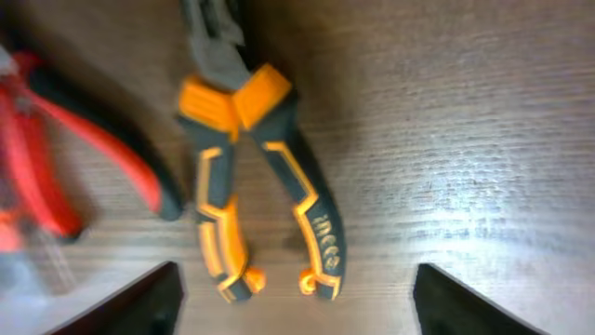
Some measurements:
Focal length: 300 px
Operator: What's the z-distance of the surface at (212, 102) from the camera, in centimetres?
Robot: 9.9
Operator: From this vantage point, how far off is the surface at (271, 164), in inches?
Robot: 4.3
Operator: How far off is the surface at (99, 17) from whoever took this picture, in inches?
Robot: 4.3
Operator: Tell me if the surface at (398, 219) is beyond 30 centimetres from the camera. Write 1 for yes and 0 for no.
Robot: 0
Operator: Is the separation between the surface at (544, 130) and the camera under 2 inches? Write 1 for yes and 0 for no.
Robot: 0
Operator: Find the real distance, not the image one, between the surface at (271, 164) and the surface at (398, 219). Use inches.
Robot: 2.5
